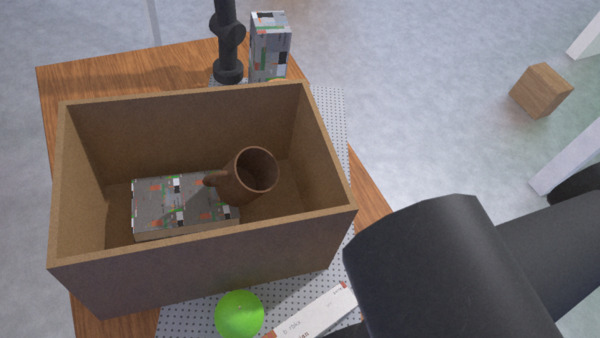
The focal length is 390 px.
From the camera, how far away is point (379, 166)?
6.042ft

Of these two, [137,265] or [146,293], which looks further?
[146,293]

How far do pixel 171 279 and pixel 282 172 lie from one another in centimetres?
33.5

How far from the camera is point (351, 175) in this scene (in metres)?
0.84

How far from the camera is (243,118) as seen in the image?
696 mm

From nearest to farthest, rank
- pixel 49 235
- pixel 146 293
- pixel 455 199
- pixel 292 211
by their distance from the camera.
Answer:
pixel 455 199 < pixel 49 235 < pixel 146 293 < pixel 292 211

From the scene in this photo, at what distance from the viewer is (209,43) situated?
3.368 ft

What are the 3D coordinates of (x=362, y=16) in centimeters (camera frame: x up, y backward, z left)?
(99.0, -254.2, -40.3)

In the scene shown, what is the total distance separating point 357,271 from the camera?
8.80 inches

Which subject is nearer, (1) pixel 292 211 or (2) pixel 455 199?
(2) pixel 455 199

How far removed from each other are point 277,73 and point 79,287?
0.56m

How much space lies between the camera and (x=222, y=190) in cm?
66.7

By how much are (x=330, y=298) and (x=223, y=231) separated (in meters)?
0.25

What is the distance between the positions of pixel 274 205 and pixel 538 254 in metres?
0.56

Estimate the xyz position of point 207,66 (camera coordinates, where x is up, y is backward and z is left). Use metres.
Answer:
(0.256, -0.975, 0.232)

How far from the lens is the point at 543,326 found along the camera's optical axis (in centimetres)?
18.3

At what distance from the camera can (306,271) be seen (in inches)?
27.11

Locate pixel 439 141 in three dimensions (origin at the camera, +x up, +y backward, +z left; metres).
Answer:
(0.139, -1.988, -0.706)

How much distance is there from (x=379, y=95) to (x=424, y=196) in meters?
0.64

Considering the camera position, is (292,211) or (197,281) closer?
(197,281)

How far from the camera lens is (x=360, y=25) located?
248.0 centimetres

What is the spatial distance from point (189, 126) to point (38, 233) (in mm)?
1131

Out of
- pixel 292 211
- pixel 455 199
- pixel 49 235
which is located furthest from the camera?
pixel 292 211
